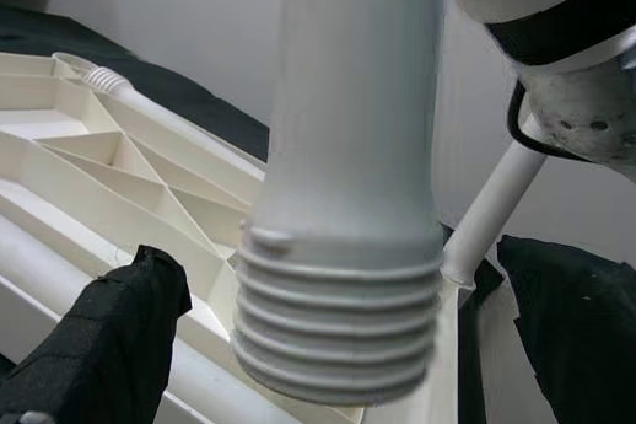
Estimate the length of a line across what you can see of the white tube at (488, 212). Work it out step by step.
Actual size ≈ 4.1 cm
Opposite edges: (472, 203), (505, 222)
Size in the image = sqrt((505 - 472)^2 + (222 - 203)^2) = 38 px
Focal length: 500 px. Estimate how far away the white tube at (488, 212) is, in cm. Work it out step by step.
Depth = focal length * actual size / size in the image = 500 * 4.1 / 38 = 53.9 cm
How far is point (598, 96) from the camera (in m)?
0.188
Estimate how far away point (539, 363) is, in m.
0.091
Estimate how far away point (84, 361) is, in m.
0.064
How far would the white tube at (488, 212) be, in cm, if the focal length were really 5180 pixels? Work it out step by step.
Depth = focal length * actual size / size in the image = 5180 * 4.1 / 38 = 558.9 cm
